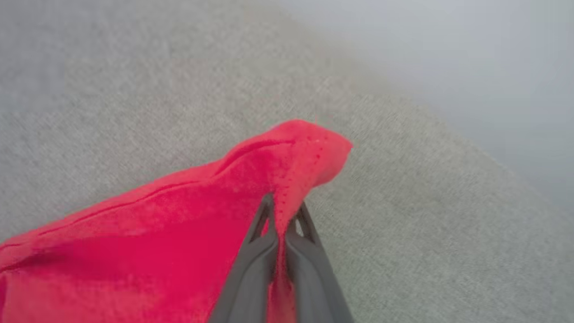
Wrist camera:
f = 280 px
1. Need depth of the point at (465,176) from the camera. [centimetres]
21.1 cm
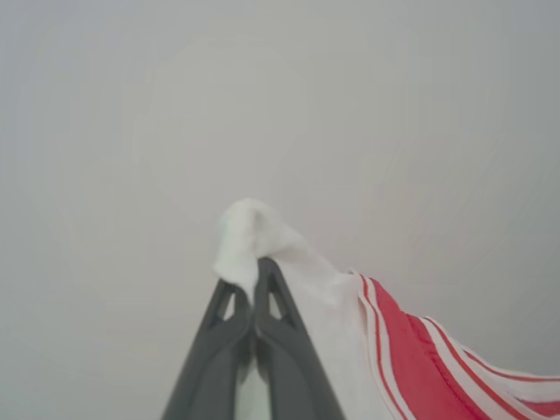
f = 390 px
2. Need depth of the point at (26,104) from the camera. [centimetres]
29.7 cm
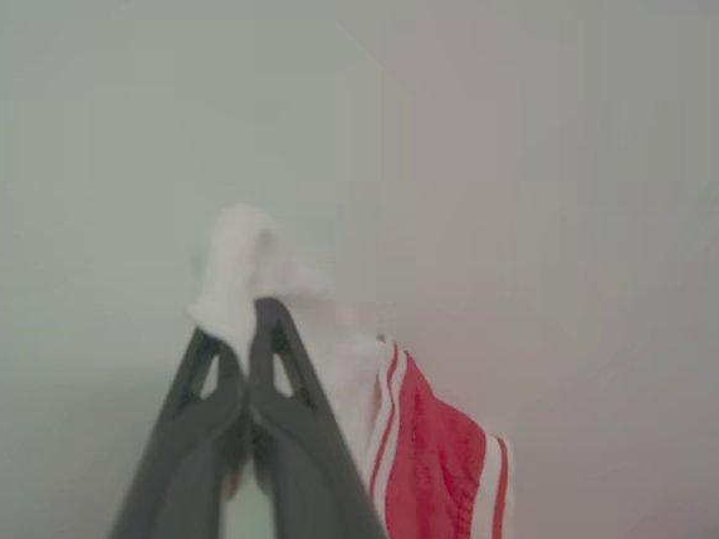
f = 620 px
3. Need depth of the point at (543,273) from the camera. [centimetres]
25.8 cm
